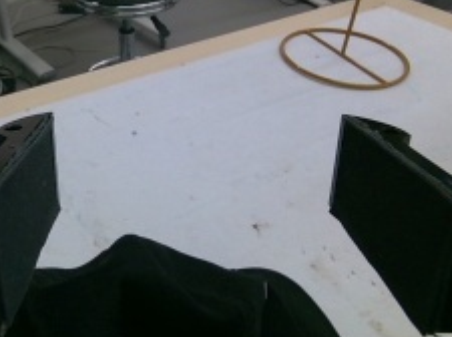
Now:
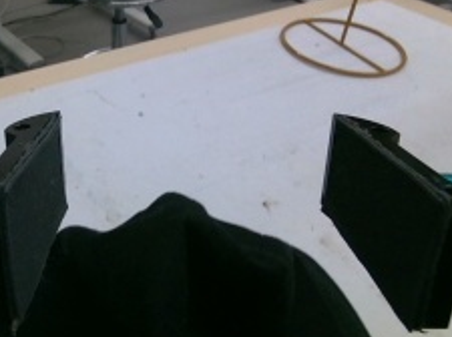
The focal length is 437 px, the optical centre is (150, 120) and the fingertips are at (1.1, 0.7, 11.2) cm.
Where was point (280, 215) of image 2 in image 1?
[270, 238]
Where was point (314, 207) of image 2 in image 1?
[306, 229]
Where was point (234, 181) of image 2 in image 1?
[224, 202]
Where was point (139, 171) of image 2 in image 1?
[130, 193]
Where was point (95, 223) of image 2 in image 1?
[80, 249]
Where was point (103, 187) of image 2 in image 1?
[92, 210]
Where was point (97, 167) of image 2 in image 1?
[88, 189]
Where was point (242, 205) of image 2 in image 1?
[231, 228]
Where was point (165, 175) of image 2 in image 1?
[155, 197]
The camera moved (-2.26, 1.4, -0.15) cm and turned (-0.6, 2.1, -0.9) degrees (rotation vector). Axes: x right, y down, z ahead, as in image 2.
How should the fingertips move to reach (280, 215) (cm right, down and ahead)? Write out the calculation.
In image 1: (270, 238)
Lens distortion: small
With the camera's turn undone = (270, 238) rotated by (0.6, -2.1, 0.9) degrees = (251, 234)
Shift in x = 251 − 280 = -29 px
Pixels from centre = 251 − 150 = 101 px
Depth = (focal length × move right − pixels from centre × move ahead) / shift = (437 × (-2.26) − 101 × (-0.15)) / (-29) = (-987.62 − (-15.15)) / (-29) = -972.47 / (-29) = 33.5 cm
Right of the camera = (x − centre x) × depth / focal length = (280 − 150) × 33.5 / 437 = 10.0 cm
Down from the camera = (y − centre y) × depth / focal length = (215 − 120) × 33.5 / 437 = 7.3 cm
From the fingertips = (right, down, depth) − fingertips = (10.0, 7.3, 33.5) − (1.1, 0.7, 11.2) = (8.9, 6.6, 22.3) cm
Is that point where the fingertips would close? no
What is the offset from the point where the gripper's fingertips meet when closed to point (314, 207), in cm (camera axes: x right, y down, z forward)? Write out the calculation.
In image 1: (306, 229)
Lens distortion: small
With the camera's turn undone = (306, 229) rotated by (0.6, -2.1, 0.9) degrees = (286, 225)
Shift in x = 286 − 314 = -28 px
Pixels from centre = 286 − 150 = 136 px
Depth = (focal length × move right − pixels from centre × move ahead) / shift = (437 × (-2.26) − 136 × (-0.15)) / (-28) = (-987.62 − (-20.4)) / (-28) = -967.22 / (-28) = 34.5 cm
Right of the camera = (x − centre x) × depth / focal length = (314 − 150) × 34.5 / 437 = 12.9 cm
Down from the camera = (y − centre y) × depth / focal length = (207 − 120) × 34.5 / 437 = 6.9 cm
From the fingertips = (right, down, depth) − fingertips = (12.9, 6.9, 34.5) − (1.1, 0.7, 11.2) = (11.8, 6.2, 23.3) cm
Is that point where the fingertips would close? no
